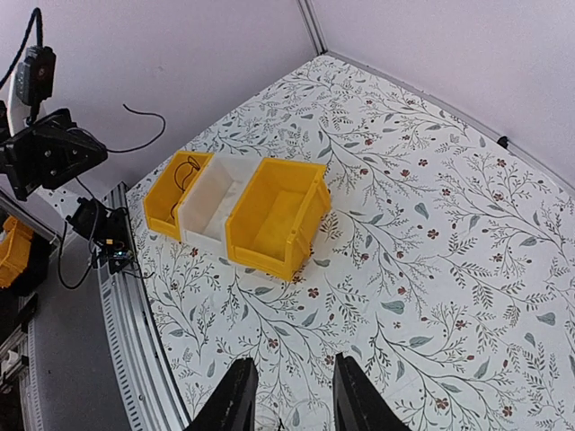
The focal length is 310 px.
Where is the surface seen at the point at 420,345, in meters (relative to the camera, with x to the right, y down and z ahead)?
(0.172, 0.171, 0.349)

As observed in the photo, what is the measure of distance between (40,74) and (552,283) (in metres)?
0.650

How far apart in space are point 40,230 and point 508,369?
1.148m

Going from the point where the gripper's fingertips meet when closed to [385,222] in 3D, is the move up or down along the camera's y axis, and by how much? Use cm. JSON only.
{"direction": "up", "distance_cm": 3.9}

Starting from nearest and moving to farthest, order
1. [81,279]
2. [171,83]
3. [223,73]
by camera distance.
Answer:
[81,279]
[171,83]
[223,73]

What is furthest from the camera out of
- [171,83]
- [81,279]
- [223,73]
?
[223,73]

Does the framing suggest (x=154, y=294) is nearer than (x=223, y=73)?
Yes

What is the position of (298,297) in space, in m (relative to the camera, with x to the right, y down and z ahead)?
(0.015, 0.126, 0.448)

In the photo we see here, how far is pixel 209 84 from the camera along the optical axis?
0.785 metres

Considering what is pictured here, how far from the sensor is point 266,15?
72.7cm

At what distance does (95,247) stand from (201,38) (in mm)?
618

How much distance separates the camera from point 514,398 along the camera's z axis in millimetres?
261

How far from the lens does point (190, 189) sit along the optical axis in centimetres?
54.7

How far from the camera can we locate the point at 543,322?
0.960 ft

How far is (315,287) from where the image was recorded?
44.7 cm

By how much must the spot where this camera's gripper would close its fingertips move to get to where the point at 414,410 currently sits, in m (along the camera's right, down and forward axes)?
(0.155, 0.193, 0.211)

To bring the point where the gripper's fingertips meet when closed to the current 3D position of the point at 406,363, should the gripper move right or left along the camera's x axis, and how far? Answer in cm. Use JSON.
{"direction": "right", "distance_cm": 15.1}

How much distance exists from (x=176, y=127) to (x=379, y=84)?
0.560m

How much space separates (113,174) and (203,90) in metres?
0.358

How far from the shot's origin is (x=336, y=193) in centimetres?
53.0

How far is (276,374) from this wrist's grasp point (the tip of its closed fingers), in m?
0.348

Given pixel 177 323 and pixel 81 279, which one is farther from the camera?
pixel 81 279

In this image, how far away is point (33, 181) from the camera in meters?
0.237

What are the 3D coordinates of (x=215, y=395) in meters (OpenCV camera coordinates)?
(-0.019, 0.048, 0.069)

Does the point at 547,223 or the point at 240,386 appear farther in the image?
the point at 547,223

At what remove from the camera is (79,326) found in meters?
0.572

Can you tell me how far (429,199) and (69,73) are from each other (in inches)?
32.91
